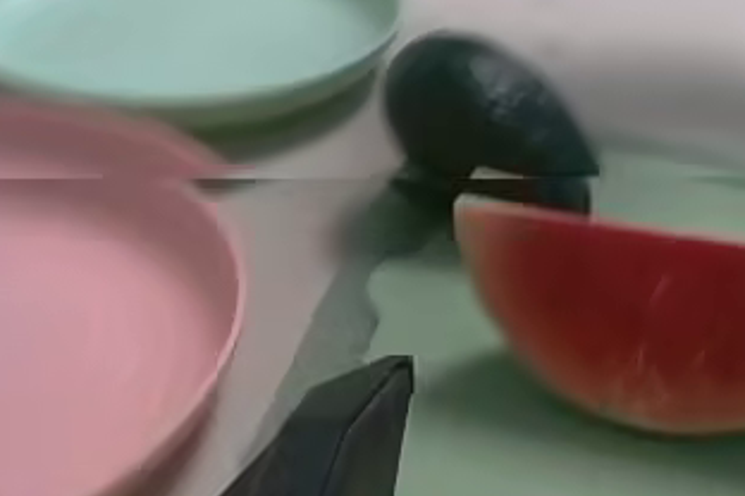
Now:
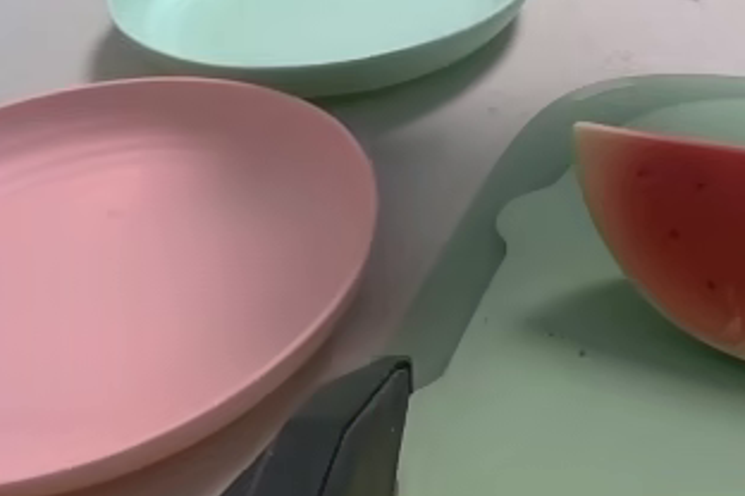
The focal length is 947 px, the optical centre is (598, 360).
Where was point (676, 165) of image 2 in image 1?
[570, 239]
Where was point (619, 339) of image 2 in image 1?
[501, 400]
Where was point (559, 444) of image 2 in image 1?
out of view
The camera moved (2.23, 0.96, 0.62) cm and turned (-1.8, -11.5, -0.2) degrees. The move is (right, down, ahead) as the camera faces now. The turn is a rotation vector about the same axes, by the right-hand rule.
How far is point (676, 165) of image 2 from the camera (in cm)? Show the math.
In image 1: (570, 239)
Lens distortion: small
With the camera's turn undone = (570, 239) rotated by (1.8, 11.5, 0.2) degrees = (763, 207)
Parallax in x = 763 − 676 = 87 px
Pixels from centre = 763 − 598 = 165 px
Depth = (focal length × move right − pixels from centre × move ahead) / parallax = (947 × 2.23 − 165 × 0.62) / 87 = (2111.81 − 102.3) / 87 = 2009.51 / 87 = 23.1 cm
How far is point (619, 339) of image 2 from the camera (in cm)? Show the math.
In image 1: (501, 400)
Lens distortion: small
With the camera's turn undone = (501, 400) rotated by (1.8, 11.5, 0.2) degrees = (692, 370)
Parallax in x = 692 − 619 = 73 px
Pixels from centre = 692 − 598 = 94 px
Depth = (focal length × move right − pixels from centre × move ahead) / parallax = (947 × 2.23 − 94 × 0.62) / 73 = (2111.81 − 58.28) / 73 = 2053.53 / 73 = 28.1 cm
